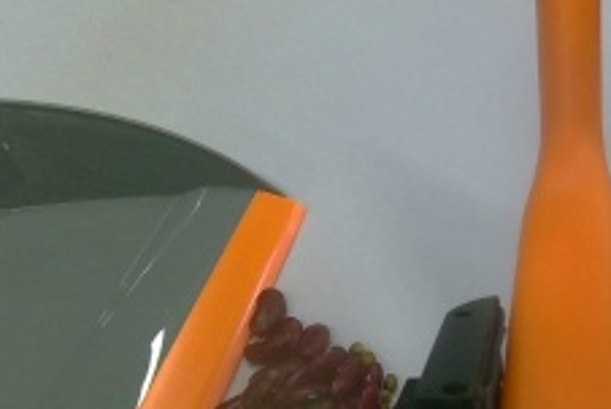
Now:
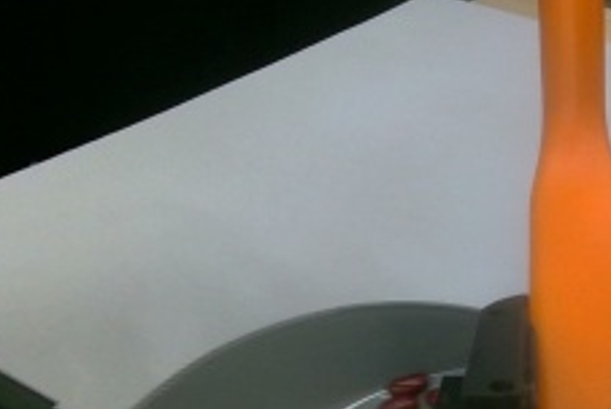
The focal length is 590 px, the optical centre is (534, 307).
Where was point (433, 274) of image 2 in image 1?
[176, 111]
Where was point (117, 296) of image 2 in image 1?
out of view
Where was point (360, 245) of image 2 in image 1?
[95, 73]
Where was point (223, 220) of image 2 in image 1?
out of view
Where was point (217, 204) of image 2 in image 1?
out of view
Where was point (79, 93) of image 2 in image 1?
out of view
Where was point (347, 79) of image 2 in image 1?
out of view
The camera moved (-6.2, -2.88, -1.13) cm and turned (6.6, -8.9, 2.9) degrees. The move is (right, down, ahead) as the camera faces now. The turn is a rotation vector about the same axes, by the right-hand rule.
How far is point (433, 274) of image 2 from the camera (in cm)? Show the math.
Same point in image 1: (176, 111)
Lens distortion: small
Without the rotation = (176, 111) rotated by (-6.6, 8.9, -2.9) degrees = (293, 210)
Parallax in x = 293 - 433 = -140 px
Pixels from centre = 293 - 534 = -241 px
Depth = (focal length × move right - pixels from centre × move ahead) / parallax = (590 × (-6.2) - (-241) × (-1.13)) / (-140) = (-3658 - 272.33) / (-140) = -3930.33 / (-140) = 28.1 cm
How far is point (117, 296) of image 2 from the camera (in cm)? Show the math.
Same point in image 1: out of view, so can't triangulate
Estimated depth ≈ 27.6 cm
